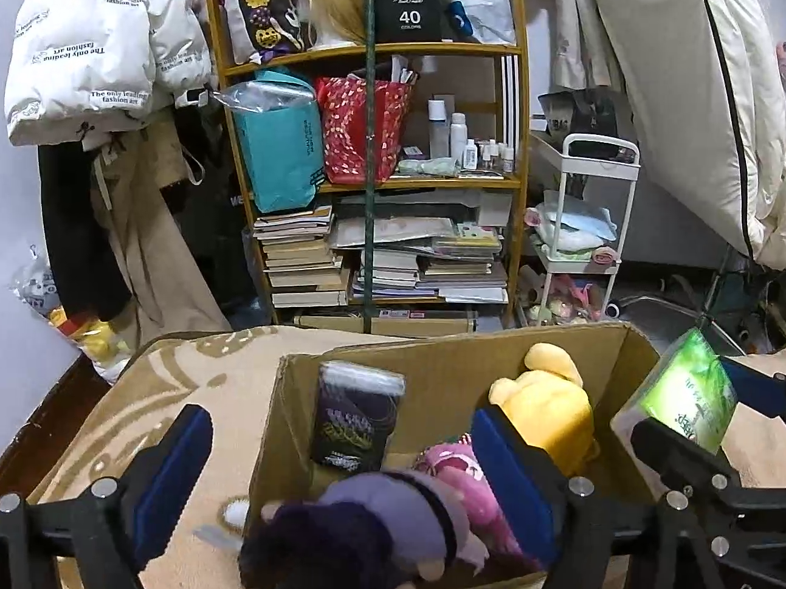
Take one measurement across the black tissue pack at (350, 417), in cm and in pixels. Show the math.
Real size ≈ 4.7 cm
Edges: (315, 413), (395, 423)
Size in pixels = √((395 - 315)² + (423 - 413)²) = 81 px
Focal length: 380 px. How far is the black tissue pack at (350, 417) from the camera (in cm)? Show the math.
Depth = focal length × real size / size in pixels = 380 × 4.7 / 81 = 22.0 cm
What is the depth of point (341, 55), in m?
0.683
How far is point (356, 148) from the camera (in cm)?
78.1
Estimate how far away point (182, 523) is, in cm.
23.3
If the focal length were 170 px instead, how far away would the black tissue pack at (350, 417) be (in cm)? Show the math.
Depth = focal length × real size / size in pixels = 170 × 4.7 / 81 = 9.9 cm
